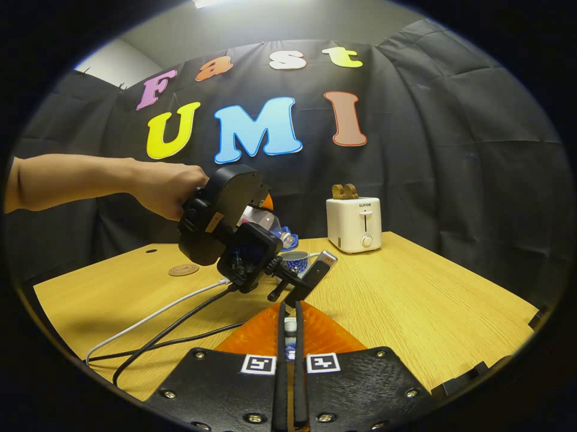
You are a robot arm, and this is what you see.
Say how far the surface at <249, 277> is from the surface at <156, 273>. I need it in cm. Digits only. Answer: 43.1
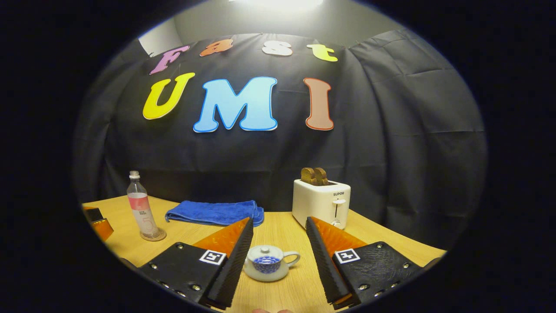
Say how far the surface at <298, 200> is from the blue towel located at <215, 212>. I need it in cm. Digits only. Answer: 30.5
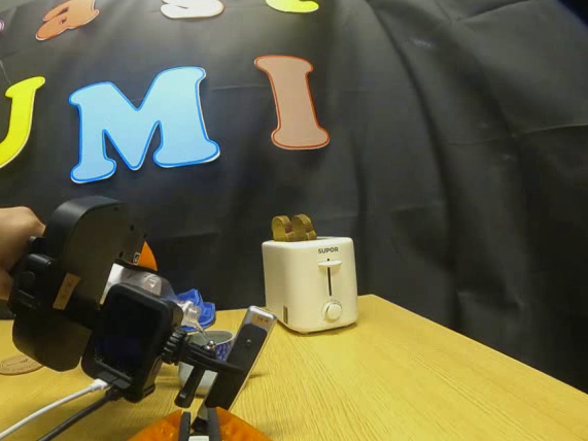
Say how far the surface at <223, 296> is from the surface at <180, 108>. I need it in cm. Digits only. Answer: 51.5
